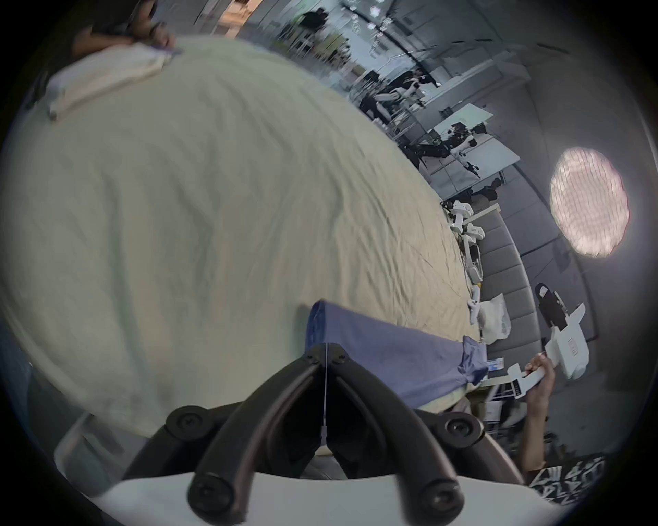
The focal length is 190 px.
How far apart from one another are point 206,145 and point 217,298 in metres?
0.196

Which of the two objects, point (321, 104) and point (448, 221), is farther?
point (448, 221)

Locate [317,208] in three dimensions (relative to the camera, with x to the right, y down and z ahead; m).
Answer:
(-0.018, -0.082, 0.278)

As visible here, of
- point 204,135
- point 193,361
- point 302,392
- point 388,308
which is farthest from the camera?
point 388,308

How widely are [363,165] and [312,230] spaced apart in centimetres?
31.1

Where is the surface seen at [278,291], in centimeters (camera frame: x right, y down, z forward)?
(-5.2, 2.8, 19.2)

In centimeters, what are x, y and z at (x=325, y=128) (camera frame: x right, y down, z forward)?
(-1.0, -34.4, 41.6)

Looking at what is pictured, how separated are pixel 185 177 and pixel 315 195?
0.185 meters

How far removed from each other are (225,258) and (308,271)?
96mm

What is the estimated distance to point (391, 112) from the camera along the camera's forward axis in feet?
10.042

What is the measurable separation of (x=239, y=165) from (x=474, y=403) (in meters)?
2.729

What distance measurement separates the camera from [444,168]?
2.936 m

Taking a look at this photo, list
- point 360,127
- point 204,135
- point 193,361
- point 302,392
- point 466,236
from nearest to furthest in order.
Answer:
point 302,392
point 193,361
point 204,135
point 360,127
point 466,236

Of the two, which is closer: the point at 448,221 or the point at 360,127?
the point at 360,127

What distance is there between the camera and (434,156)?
2.291m

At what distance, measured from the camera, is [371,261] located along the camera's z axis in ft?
1.040

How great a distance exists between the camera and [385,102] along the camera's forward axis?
2.882 m

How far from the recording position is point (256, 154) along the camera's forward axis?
0.778ft

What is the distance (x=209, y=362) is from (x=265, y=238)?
13.7 cm

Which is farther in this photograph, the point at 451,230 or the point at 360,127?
the point at 451,230

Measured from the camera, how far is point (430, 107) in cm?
361.7

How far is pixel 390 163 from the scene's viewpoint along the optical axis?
65.0 centimetres

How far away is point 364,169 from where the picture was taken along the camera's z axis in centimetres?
45.2
